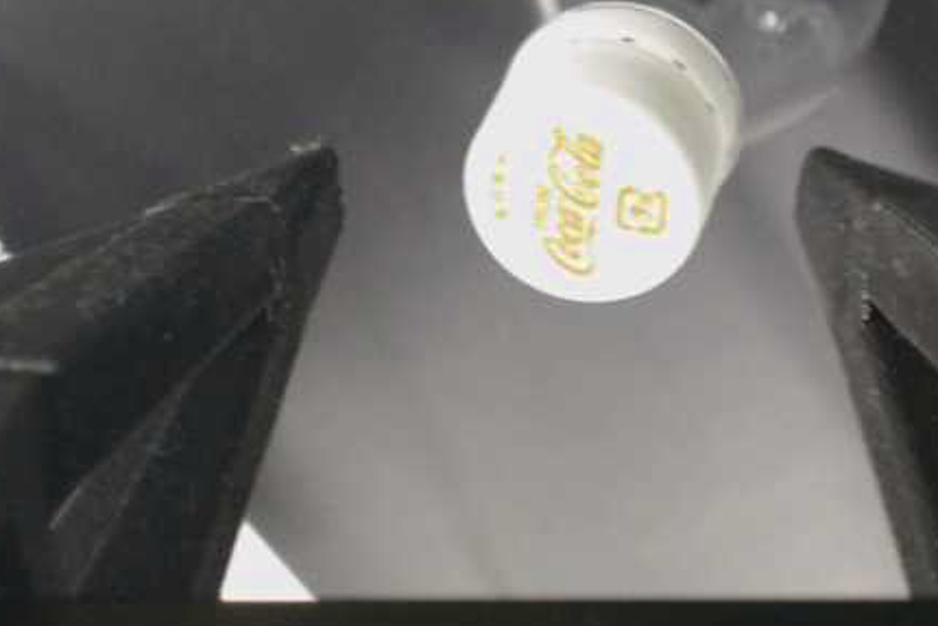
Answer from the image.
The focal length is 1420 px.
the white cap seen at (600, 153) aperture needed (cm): 3.1
